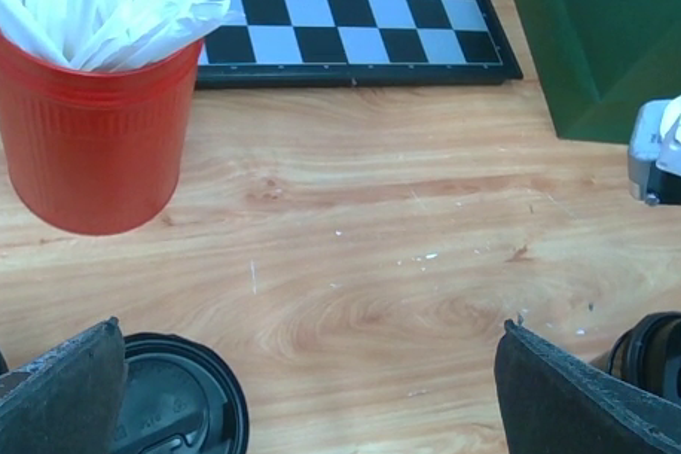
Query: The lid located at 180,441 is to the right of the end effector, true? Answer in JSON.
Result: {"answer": false}
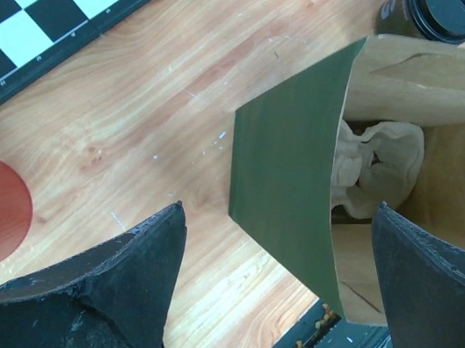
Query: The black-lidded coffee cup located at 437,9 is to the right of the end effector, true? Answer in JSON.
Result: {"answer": true}
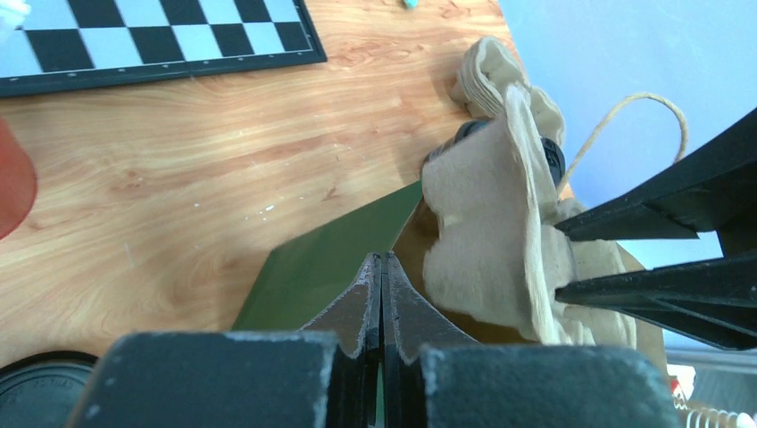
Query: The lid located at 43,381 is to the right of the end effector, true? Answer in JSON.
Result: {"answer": false}
